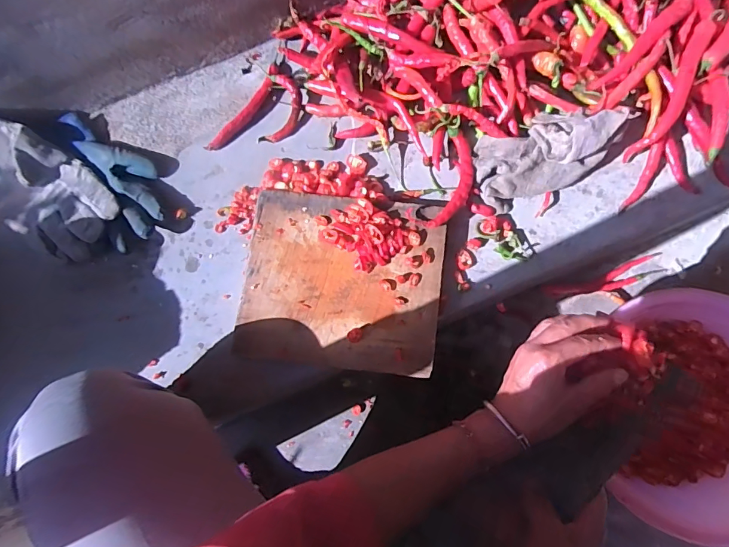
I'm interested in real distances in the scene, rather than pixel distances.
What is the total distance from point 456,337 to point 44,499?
1.947ft

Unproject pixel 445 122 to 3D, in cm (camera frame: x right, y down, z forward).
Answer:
(10.4, -19.2, 54.3)

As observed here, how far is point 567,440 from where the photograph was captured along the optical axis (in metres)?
0.380

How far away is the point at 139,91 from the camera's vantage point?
0.639m

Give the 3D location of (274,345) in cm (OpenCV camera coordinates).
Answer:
(-10.5, 8.6, 51.8)

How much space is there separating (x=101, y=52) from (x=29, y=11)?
0.084 meters

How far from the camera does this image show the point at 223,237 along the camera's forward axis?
58.0cm

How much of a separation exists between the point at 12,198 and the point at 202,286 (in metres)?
0.311

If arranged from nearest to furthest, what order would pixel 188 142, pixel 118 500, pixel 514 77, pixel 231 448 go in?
pixel 118 500 < pixel 514 77 < pixel 188 142 < pixel 231 448

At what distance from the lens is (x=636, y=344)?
1.243 feet

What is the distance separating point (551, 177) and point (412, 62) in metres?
0.234

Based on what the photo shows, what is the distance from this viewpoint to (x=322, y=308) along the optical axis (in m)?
0.524

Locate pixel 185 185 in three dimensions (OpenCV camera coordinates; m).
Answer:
(-0.241, -0.119, 0.599)

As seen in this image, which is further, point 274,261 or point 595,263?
point 595,263

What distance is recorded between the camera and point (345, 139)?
0.588 metres

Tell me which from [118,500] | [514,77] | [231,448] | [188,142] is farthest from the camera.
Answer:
[231,448]

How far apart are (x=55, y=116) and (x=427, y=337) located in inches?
23.07

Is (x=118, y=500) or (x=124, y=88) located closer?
(x=118, y=500)

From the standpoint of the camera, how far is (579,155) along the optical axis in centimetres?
50.8

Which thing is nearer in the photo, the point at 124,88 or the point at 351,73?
the point at 351,73

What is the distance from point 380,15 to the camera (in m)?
0.579

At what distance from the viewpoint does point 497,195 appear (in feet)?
1.753

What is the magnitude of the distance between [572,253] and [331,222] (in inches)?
12.11
